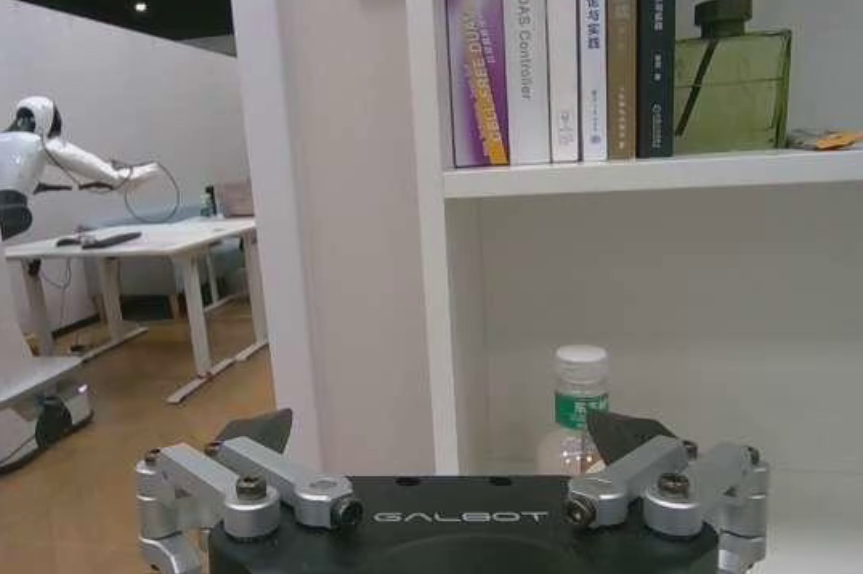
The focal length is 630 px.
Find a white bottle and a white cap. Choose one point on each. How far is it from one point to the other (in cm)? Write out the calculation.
White bottle: pixel (568, 451), depth ≈ 47.8 cm
White cap: pixel (578, 363), depth ≈ 46.8 cm
Gap in the image plane ≈ 6.9 cm
Depth gap = 47.8 - 46.8 = 1.0 cm
Distance = √(gap in the image plane² + depth gap²) = √(6.9² + 1.0²) = 7.0 cm
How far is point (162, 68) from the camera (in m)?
5.054
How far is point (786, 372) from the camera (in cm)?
64.9
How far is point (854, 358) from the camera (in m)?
0.632
